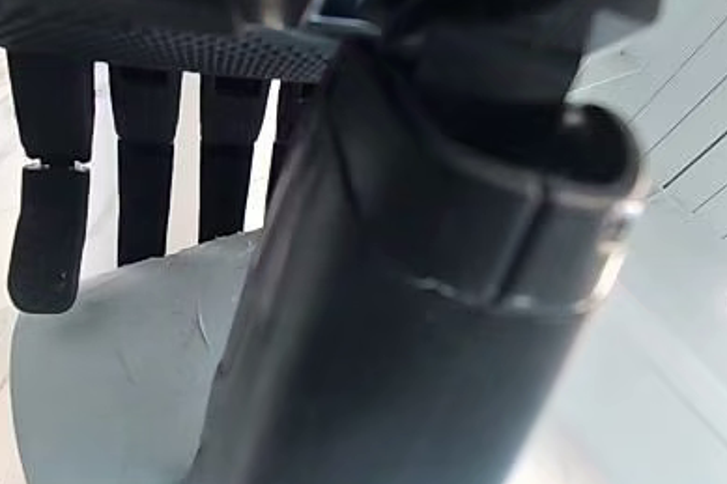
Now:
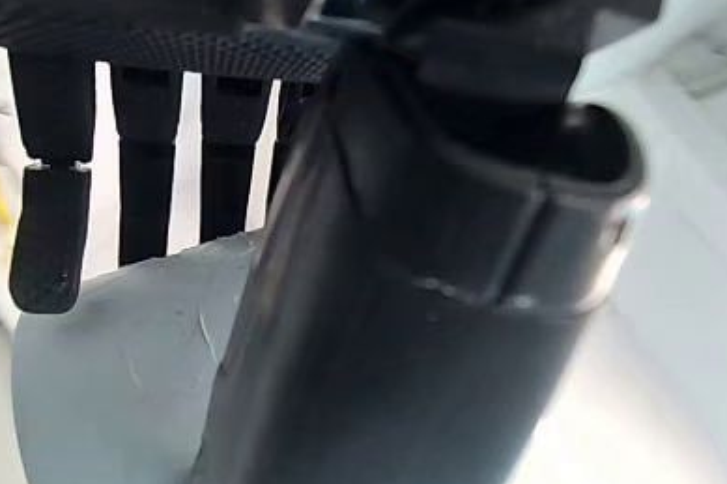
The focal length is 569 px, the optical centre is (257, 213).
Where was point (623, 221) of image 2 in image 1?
on the gripper
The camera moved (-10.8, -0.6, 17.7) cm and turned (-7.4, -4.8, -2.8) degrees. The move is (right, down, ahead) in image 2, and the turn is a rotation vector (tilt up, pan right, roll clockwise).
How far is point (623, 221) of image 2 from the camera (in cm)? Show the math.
Same point in image 1: it moves with the camera, so can't triangulate
Estimated depth ≈ 5.5 cm
